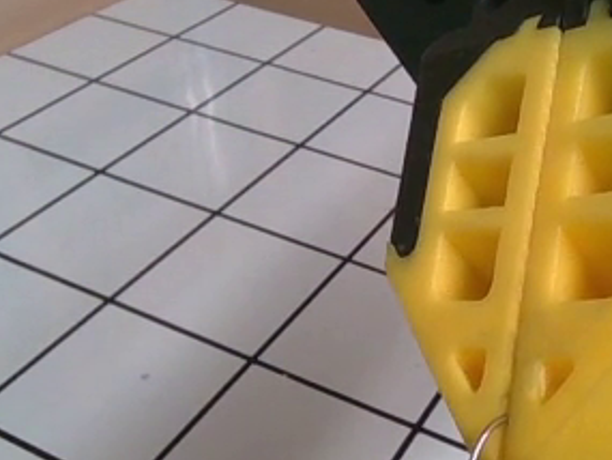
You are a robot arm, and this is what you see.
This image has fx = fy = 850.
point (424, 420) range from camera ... 17 in
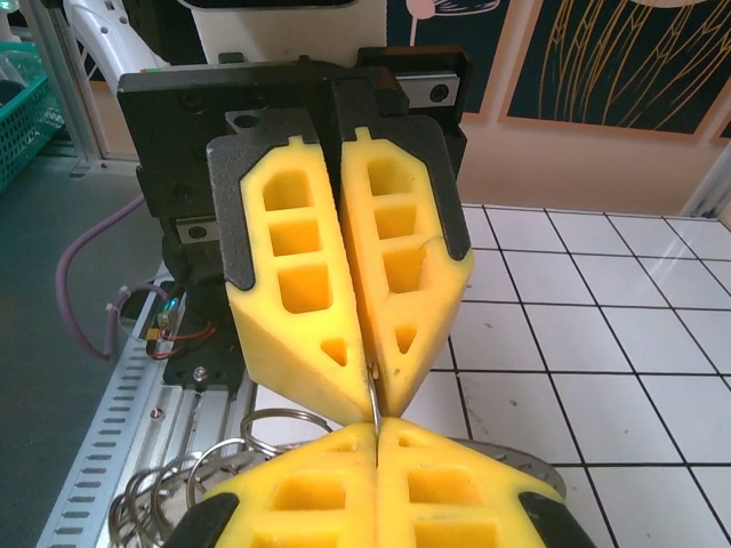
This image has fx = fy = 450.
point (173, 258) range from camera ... 15 in
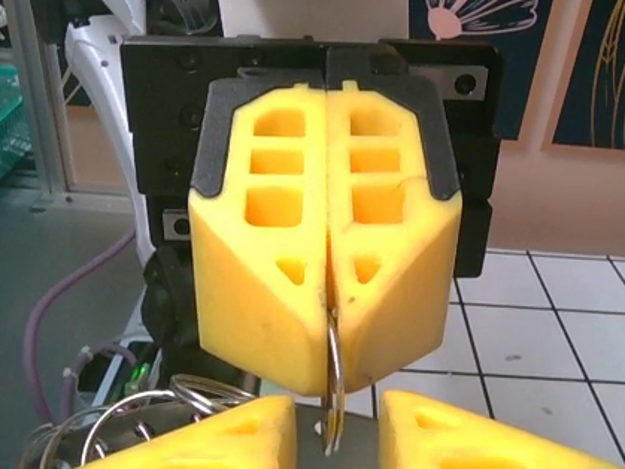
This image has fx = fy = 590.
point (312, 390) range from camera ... 4 in
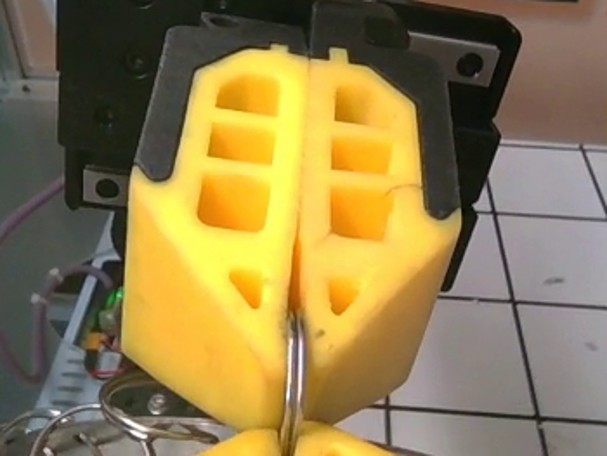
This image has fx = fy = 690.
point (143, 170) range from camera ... 4 in
